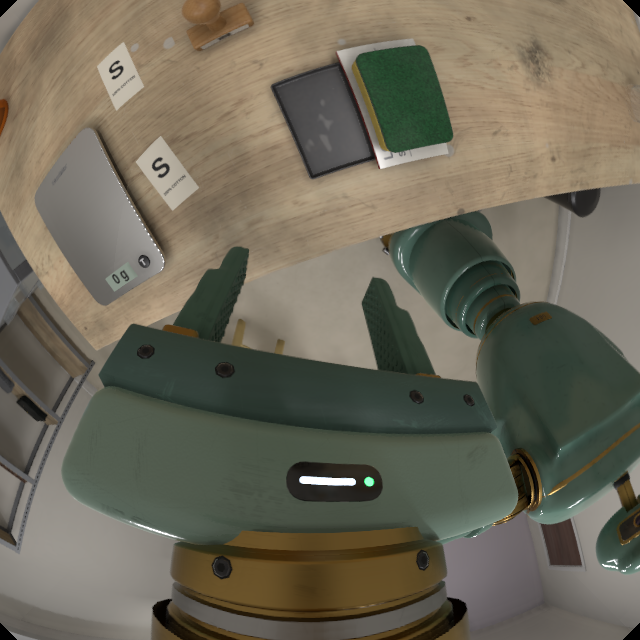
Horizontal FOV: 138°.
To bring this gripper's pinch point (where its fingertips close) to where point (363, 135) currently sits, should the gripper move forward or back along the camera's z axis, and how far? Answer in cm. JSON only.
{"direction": "forward", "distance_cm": 6.6}

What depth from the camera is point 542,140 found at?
0.637ft

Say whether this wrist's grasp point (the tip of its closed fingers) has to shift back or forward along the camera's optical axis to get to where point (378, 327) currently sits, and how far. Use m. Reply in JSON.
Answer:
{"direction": "back", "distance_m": 0.021}

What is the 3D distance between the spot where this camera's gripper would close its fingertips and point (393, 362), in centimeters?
7.1

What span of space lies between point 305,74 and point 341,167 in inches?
4.16

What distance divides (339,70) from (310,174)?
0.12 m

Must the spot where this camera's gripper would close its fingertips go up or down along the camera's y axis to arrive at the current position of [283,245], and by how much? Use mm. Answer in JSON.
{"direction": "up", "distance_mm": 61}

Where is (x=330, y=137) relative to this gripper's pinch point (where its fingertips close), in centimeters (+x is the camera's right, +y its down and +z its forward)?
(1.7, -15.5, 6.8)

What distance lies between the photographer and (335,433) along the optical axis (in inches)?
2.11

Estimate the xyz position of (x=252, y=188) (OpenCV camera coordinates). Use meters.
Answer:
(-0.072, -0.140, 0.252)

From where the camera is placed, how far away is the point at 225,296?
10.0 cm

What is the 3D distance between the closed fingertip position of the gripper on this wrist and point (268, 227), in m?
0.16

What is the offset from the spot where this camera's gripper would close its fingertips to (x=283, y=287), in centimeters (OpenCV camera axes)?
(-18.2, -14.3, 120.6)

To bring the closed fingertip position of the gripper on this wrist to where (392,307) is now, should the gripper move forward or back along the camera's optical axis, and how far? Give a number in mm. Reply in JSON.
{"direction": "back", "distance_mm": 23}

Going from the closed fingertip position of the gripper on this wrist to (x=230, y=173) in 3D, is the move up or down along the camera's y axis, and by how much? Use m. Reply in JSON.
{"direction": "up", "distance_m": 0.129}

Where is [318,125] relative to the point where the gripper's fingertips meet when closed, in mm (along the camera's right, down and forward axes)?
(5, -164, 60)

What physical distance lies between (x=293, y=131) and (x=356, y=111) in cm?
6.5

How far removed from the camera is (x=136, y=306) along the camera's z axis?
1.117ft

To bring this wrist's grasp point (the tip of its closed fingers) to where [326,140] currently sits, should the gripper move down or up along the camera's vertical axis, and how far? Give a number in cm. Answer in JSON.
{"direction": "up", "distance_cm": 15.2}

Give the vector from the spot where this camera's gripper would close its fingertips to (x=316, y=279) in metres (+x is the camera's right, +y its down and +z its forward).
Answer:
(-0.011, -0.180, 1.182)
